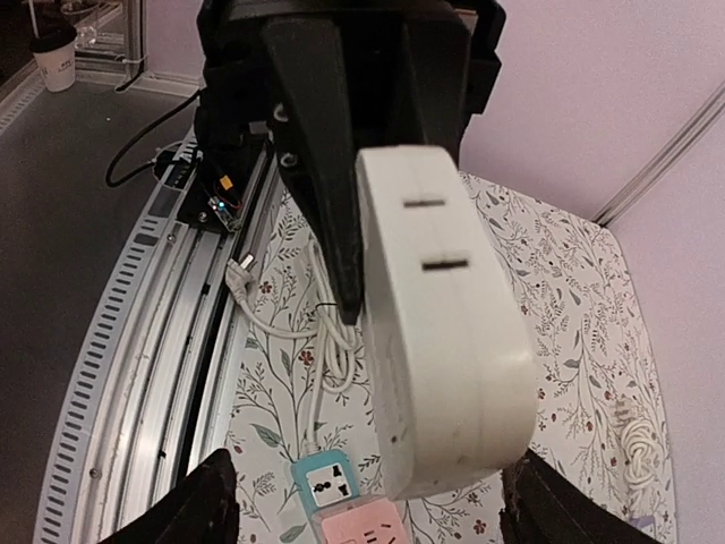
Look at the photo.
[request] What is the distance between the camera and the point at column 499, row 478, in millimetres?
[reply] The camera is 384 millimetres from the point at column 499, row 478.
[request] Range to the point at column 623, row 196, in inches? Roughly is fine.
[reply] Maybe 28 inches.
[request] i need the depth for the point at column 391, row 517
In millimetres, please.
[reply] It's roughly 253 millimetres from the lens.
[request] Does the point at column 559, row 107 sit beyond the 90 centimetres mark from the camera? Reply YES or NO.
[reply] NO
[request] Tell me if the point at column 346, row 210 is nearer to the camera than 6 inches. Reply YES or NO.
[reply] YES
